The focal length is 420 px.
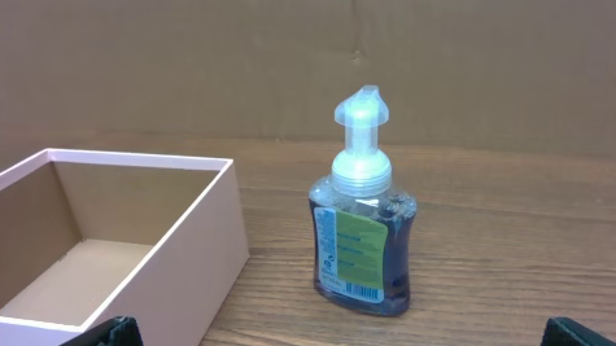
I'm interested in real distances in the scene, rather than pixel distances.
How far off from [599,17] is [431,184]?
280 millimetres

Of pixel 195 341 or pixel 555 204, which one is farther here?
pixel 555 204

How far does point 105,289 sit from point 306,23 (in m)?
0.40

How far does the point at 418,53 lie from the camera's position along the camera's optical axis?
0.56m

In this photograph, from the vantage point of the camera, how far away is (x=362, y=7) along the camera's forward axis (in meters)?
0.55

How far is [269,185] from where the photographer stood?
1.741 feet

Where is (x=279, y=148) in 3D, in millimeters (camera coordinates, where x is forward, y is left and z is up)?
(633, 41, 36)

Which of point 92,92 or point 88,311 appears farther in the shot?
point 92,92

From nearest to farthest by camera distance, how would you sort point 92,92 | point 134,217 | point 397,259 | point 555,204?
1. point 397,259
2. point 134,217
3. point 555,204
4. point 92,92

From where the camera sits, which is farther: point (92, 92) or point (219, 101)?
point (92, 92)

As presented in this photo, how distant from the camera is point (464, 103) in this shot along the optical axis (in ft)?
1.86

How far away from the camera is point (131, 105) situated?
2.300 ft

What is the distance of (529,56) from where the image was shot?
519 millimetres

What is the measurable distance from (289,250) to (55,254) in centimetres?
22.1

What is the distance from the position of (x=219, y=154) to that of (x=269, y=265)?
27.1 centimetres

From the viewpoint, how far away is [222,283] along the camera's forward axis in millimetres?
348

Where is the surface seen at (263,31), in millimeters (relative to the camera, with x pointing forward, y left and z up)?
(593, 60, 195)

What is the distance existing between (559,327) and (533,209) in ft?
1.37

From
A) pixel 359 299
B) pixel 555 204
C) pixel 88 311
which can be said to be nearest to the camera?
pixel 359 299

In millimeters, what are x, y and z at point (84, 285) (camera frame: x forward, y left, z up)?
(382, 198, -101)

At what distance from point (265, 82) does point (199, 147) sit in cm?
14.1

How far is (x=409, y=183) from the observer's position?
0.52 meters

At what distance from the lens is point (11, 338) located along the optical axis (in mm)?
213
